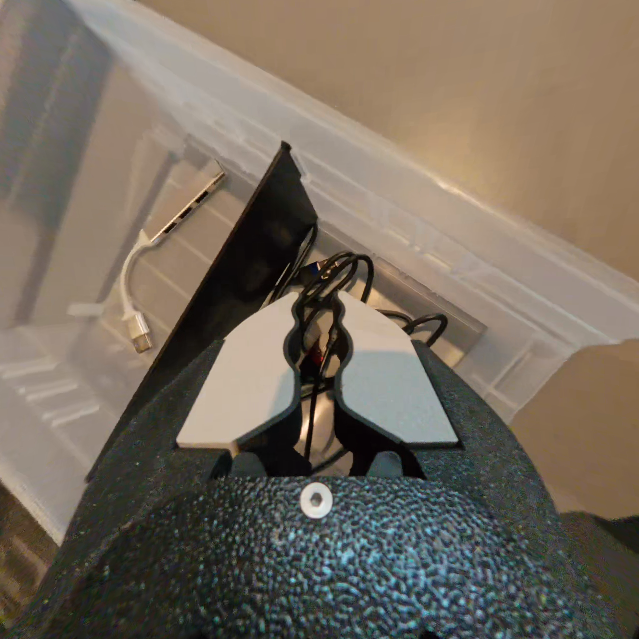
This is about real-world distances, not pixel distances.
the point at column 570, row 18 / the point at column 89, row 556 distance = 29.5 centimetres.
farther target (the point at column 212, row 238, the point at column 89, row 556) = The point at column 212, row 238.
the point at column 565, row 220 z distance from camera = 15.5 centimetres.
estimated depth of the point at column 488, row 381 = 13.0 centimetres.
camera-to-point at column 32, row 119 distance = 14.6 centimetres.
